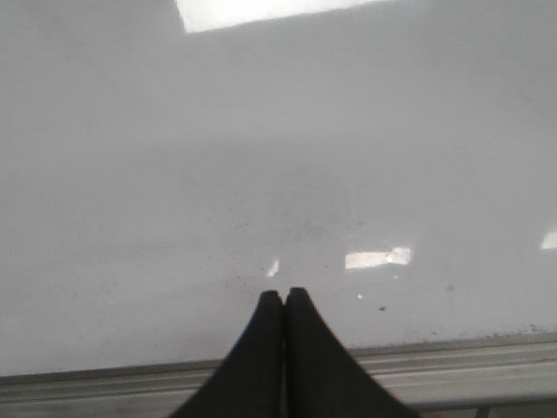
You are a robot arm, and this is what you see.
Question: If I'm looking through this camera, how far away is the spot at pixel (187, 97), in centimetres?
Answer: 15.7 cm.

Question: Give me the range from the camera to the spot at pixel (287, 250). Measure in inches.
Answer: Roughly 6.1 in from the viewpoint.

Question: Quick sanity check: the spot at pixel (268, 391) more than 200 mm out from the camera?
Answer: no

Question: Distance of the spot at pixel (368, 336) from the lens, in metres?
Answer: Around 0.152 m.

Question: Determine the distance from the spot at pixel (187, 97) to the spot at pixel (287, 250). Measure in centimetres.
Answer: roughly 6.5 cm

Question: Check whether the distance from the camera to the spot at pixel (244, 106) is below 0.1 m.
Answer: no

